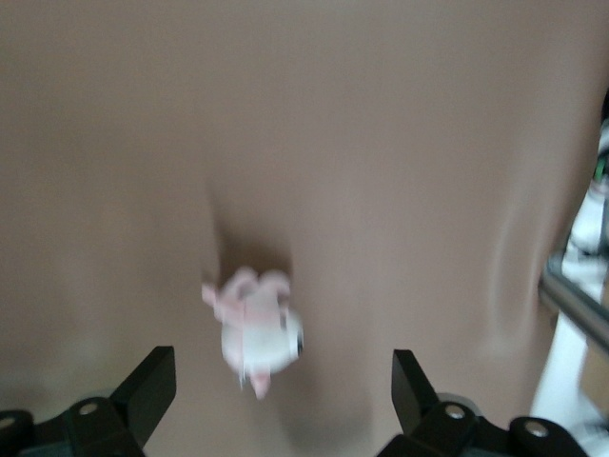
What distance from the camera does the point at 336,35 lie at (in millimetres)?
460

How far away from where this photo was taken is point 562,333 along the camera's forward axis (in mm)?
648

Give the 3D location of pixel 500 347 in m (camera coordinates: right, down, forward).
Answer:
(0.351, 0.210, 0.667)

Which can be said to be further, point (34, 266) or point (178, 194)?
point (34, 266)

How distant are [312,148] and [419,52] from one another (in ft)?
0.596

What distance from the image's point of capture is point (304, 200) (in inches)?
21.72

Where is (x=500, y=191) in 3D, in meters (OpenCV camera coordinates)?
(0.285, -0.060, 0.540)

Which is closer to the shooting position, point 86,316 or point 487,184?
point 487,184

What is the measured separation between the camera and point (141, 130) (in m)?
0.515

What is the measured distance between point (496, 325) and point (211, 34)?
0.640 meters

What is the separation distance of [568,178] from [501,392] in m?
0.432

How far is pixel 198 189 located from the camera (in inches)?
21.60

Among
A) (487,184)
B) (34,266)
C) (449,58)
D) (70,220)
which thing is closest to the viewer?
(449,58)

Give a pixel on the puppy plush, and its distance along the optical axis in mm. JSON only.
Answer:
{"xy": [256, 332], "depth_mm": 485}

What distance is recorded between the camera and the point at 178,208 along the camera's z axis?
1.844 ft

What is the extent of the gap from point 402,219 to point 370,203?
0.056 meters

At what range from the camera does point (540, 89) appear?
1.577 feet

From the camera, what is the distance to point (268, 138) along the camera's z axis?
0.515m
